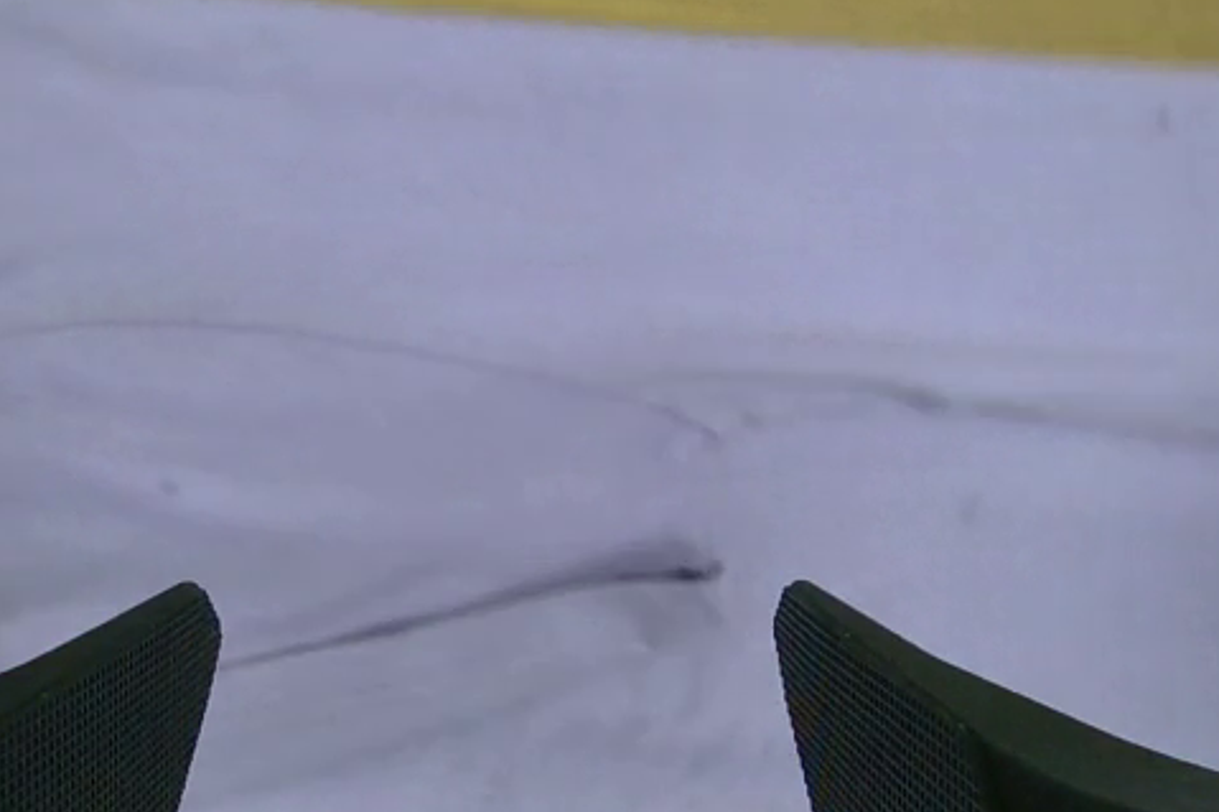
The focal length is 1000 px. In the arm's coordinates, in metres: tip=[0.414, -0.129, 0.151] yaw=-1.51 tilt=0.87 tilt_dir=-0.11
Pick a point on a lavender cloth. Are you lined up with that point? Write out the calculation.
Lavender cloth: at (950, 339)
Spot straight below the gripper: (417, 521)
Error right in the image ≈ 0.169 m
Error up in the image ≈ 0.054 m
Image right, in the arm's axes = (cos(yaw), sin(yaw)) = (cos(-1.51), sin(-1.51)) = (0.061, -0.998)
Image up, in the arm's axes = (-sin(yaw), cos(yaw)) = (0.998, 0.061)
Move = error right × image right + error up × image up = 0.169 × (0.061, -0.998) + 0.054 × (0.998, 0.061) = (0.064, -0.165) m
Goal = tip + move = (0.414, -0.129) + (0.064, -0.165) = (0.478, -0.294) m
Distance to move = √(0.064² + (-0.165)²) = 0.177 m
Lined up (within 0.02 m)? 0.177 ≥ 0.02, so no
